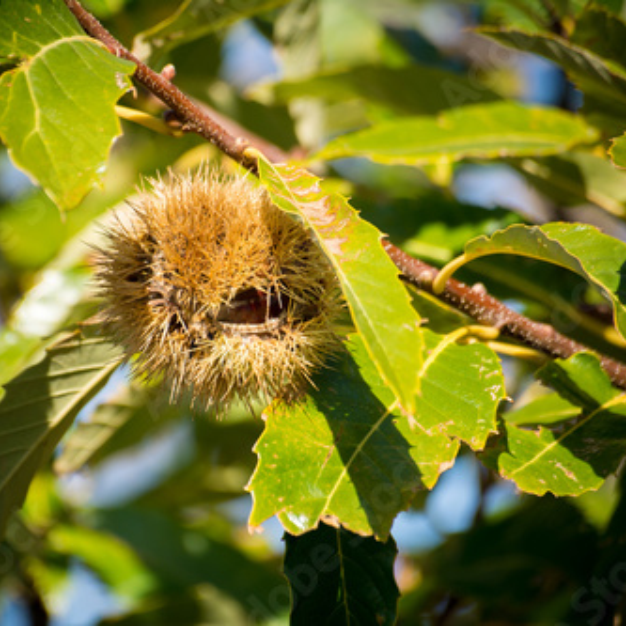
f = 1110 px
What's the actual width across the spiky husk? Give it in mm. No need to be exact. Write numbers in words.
sixty-two millimetres
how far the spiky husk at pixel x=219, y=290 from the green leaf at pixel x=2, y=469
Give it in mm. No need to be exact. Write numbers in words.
ninety-one millimetres
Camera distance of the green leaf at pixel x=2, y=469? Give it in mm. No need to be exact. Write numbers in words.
three hundred fourteen millimetres
